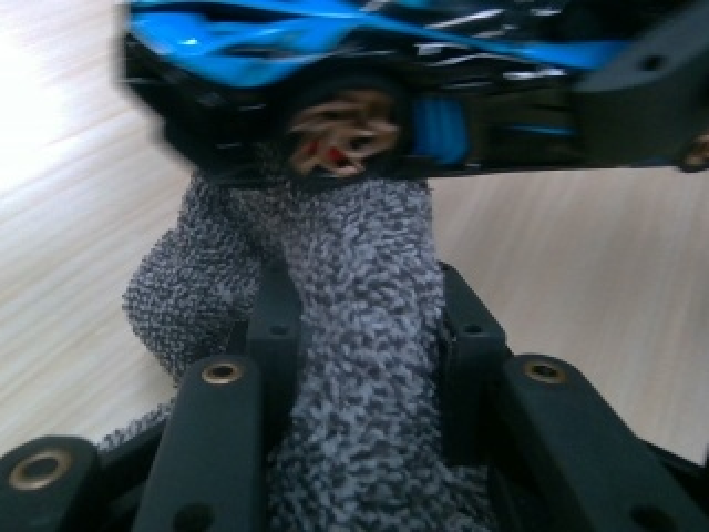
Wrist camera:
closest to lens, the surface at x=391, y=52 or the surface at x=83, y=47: surface at x=391, y=52
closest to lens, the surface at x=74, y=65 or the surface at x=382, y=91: surface at x=382, y=91
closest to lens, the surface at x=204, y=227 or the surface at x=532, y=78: surface at x=532, y=78
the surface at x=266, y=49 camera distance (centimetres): 7.1
